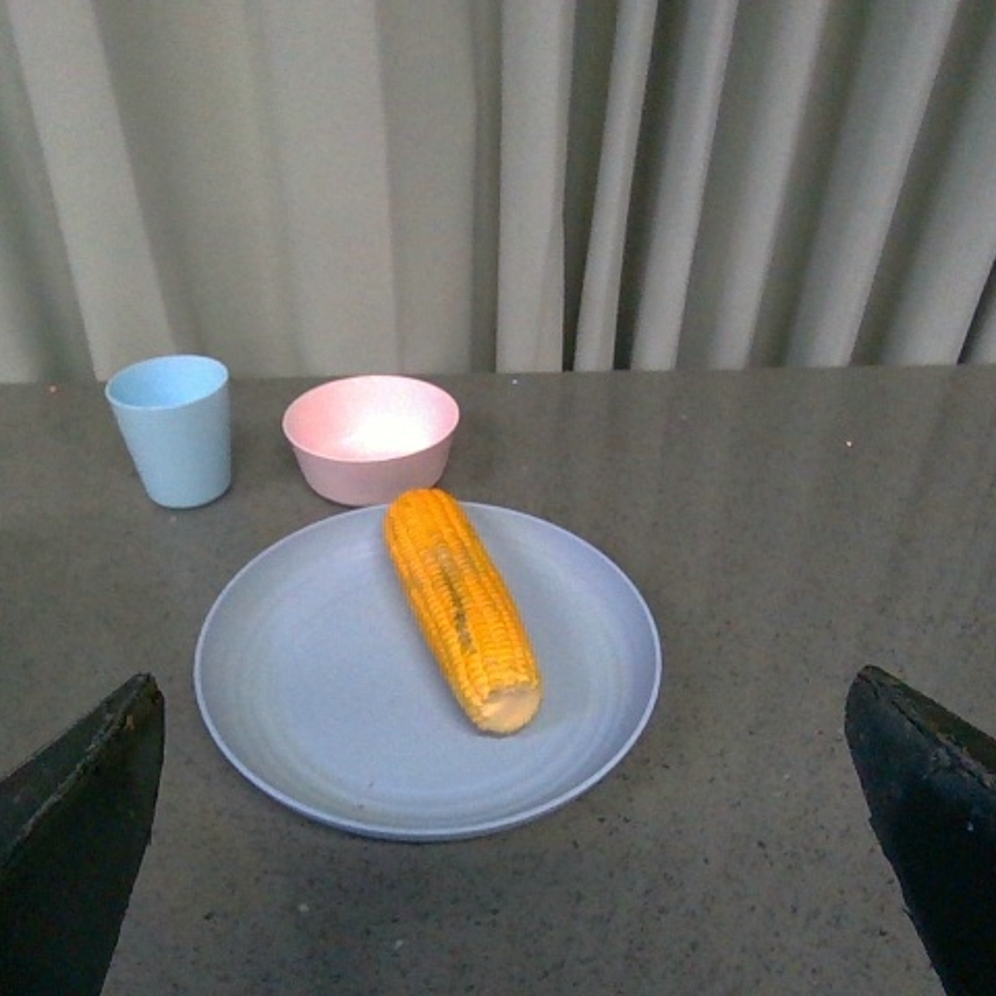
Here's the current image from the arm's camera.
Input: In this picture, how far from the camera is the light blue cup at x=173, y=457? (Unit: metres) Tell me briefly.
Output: The camera sees the light blue cup at x=173, y=457 at a depth of 0.517m.
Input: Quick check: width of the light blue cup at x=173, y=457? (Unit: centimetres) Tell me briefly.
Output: The light blue cup at x=173, y=457 is approximately 6.5cm in width.
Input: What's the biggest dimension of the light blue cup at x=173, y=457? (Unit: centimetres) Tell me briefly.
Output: Along its longest axis, the light blue cup at x=173, y=457 measures 10.0cm.
